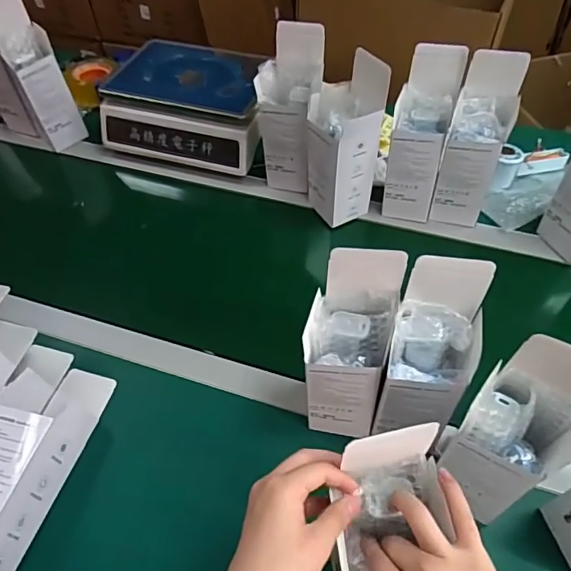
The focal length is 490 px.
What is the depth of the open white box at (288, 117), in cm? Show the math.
Endpoints: (297, 22), (274, 188)
Real span: about 26.2 cm
Span in pixels = sqrt((297 - 274)^2 + (188 - 22)^2) = 168 px
Distance = focal length * real span / span in pixels = 490 * 26.2 / 168 = 76.4 cm
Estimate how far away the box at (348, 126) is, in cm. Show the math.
Endpoints: (361, 47), (330, 227)
Real span: about 26.6 cm
Span in pixels = sqrt((361 - 330)^2 + (227 - 47)^2) = 183 px
Distance = focal length * real span / span in pixels = 490 * 26.6 / 183 = 71.2 cm
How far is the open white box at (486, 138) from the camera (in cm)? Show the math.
Endpoints: (504, 51), (453, 224)
Real span: about 25.8 cm
Span in pixels = sqrt((504 - 453)^2 + (224 - 51)^2) = 180 px
Distance = focal length * real span / span in pixels = 490 * 25.8 / 180 = 70.2 cm
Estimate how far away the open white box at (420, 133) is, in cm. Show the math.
Endpoints: (440, 44), (396, 219)
Real span: about 26.4 cm
Span in pixels = sqrt((440 - 396)^2 + (219 - 44)^2) = 180 px
Distance = focal length * real span / span in pixels = 490 * 26.4 / 180 = 71.9 cm
